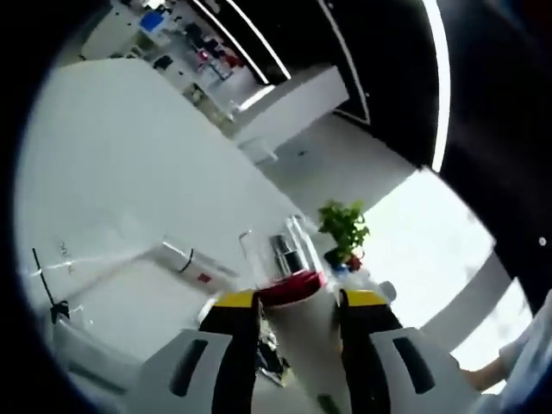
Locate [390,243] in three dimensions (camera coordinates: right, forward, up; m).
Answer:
(1.200, 2.055, -0.390)

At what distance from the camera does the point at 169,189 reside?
0.845ft

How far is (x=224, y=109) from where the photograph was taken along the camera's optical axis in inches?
78.82

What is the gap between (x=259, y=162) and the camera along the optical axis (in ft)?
4.670

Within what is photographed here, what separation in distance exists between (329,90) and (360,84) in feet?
1.604

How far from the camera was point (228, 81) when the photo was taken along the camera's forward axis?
11.986 ft

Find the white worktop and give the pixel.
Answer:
[112, 172]

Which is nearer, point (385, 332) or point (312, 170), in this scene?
point (385, 332)

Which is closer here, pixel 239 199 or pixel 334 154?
pixel 239 199

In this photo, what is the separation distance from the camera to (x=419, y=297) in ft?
5.284

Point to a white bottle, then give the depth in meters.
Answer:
(302,323), 0.093 meters

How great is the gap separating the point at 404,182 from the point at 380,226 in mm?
755

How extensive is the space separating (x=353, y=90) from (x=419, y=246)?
8.569ft

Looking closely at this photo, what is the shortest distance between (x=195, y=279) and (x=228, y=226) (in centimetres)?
18.7

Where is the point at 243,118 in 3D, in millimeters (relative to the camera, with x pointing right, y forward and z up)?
(-757, 2391, 1395)

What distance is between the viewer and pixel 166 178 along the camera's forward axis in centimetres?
26.5

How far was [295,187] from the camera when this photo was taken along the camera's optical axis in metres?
2.932

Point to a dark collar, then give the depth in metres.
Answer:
[190, 261], 0.183 metres

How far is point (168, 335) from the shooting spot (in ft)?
0.370

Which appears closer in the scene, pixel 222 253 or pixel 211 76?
pixel 222 253
